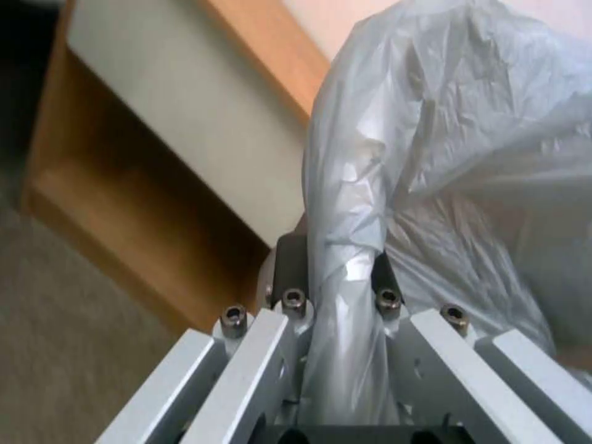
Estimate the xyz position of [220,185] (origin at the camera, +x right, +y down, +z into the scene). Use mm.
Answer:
(-109, -38, 436)

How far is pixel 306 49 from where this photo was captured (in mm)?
590

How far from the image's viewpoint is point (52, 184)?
51.8 cm

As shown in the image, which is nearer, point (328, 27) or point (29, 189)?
point (29, 189)

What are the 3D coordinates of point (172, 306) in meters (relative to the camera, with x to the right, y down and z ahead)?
(-0.231, 0.121, 0.566)

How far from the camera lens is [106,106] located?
1.839ft

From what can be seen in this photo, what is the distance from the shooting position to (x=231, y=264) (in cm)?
71.2

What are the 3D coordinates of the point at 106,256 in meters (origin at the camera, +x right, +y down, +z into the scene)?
(-0.338, 0.048, 0.536)

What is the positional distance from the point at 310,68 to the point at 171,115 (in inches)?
9.47

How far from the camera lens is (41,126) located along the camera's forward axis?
44.4 cm

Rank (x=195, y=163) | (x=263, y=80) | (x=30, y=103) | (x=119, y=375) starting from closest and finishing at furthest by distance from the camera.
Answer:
(x=263, y=80)
(x=195, y=163)
(x=119, y=375)
(x=30, y=103)

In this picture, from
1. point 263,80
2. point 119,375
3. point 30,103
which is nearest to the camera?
point 263,80

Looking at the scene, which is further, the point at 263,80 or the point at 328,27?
the point at 328,27

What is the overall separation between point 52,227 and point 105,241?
9.3 centimetres

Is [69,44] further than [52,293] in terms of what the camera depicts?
No

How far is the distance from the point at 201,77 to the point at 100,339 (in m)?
0.38

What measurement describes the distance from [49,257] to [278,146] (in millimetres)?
435

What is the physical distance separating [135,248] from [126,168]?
0.524 ft

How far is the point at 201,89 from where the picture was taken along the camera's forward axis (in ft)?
1.26

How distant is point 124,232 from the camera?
568mm

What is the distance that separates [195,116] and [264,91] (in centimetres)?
10.0

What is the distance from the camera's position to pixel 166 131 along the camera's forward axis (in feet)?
1.36

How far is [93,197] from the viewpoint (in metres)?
0.56
